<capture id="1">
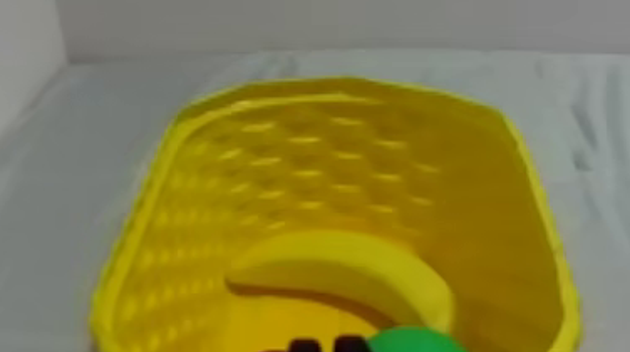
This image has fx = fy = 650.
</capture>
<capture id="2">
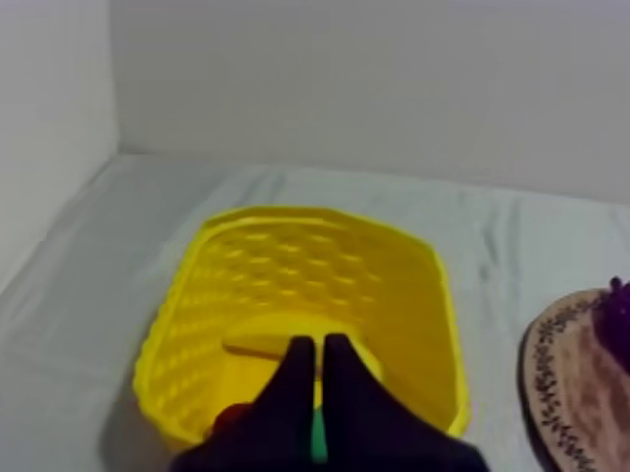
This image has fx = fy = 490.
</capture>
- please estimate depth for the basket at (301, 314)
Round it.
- approximately 44 centimeters
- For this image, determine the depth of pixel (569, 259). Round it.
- approximately 58 centimeters
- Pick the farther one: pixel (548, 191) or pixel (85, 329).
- pixel (548, 191)
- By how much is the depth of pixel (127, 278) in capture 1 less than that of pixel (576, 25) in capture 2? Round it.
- 31 centimeters
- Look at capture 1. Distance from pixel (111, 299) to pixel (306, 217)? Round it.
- approximately 18 centimeters
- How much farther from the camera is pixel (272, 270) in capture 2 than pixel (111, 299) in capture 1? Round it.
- 17 centimeters
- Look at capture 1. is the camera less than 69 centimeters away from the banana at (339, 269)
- yes
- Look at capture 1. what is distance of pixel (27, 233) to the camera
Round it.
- approximately 48 centimeters
